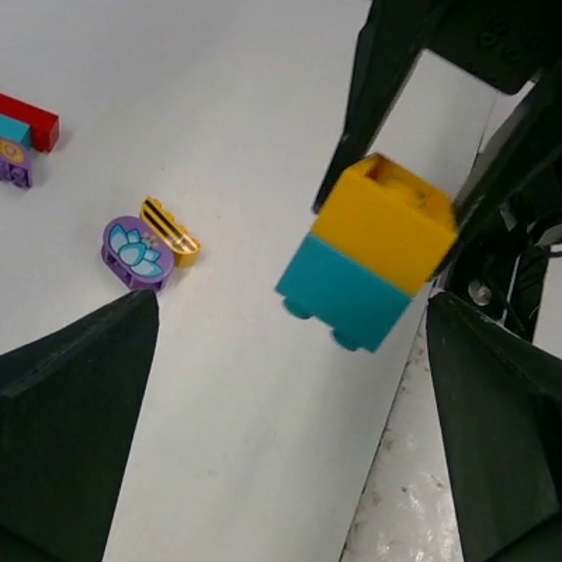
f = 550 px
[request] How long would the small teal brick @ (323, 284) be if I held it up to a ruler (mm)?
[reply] 30 millimetres
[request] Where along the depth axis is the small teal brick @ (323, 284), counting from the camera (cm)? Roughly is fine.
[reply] 14 centimetres
